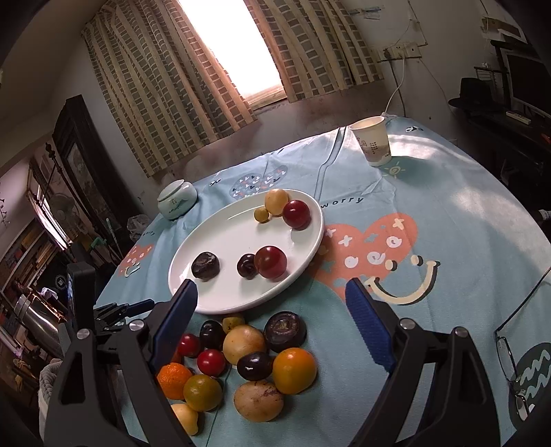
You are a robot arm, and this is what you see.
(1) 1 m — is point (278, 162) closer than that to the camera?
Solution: yes
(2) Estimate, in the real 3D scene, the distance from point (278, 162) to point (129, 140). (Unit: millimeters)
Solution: About 1206 mm, straight-line.
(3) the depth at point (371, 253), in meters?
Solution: I'd say 0.225 m.
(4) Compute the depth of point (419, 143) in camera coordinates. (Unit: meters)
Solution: Looks like 0.325 m.
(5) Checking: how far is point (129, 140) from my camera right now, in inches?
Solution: Maybe 44.0 in.
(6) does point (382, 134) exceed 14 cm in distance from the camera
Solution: yes
